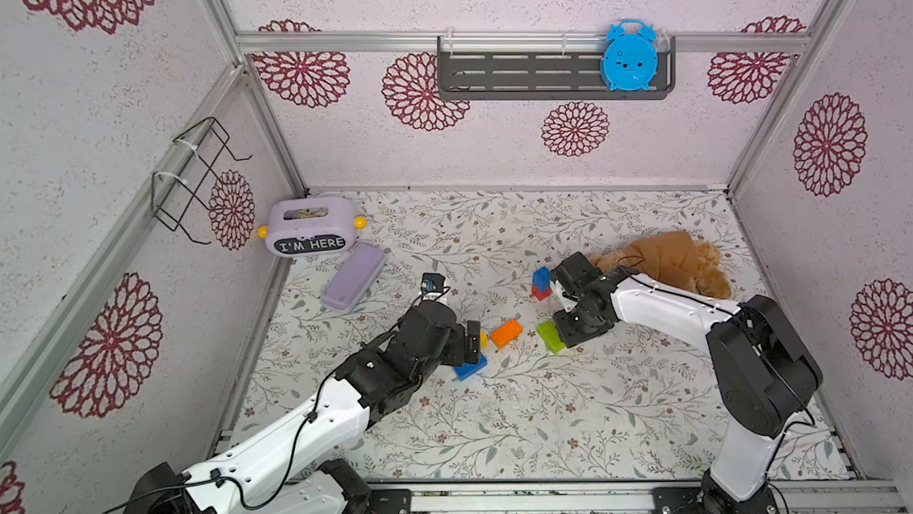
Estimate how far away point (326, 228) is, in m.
1.040
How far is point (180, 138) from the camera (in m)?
0.797
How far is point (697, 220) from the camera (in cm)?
118.0
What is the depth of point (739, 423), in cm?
52.6
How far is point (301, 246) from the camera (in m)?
1.055
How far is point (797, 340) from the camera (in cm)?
51.2
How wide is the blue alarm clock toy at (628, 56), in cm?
11.0
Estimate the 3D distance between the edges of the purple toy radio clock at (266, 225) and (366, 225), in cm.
23.0
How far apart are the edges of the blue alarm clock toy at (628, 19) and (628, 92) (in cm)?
16.4
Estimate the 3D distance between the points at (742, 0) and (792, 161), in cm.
38.2
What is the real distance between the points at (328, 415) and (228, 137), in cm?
62.2
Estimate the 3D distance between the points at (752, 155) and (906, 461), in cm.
70.9
